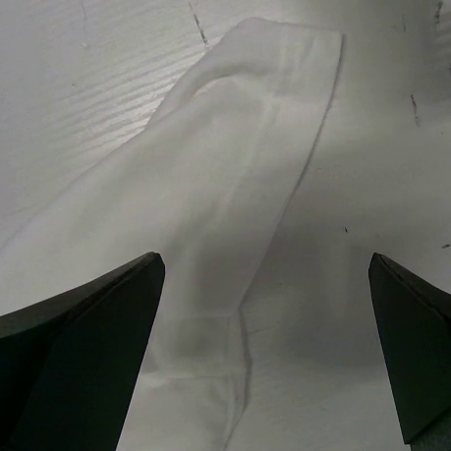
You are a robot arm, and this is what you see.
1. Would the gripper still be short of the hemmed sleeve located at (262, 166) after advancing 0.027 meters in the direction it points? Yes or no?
yes
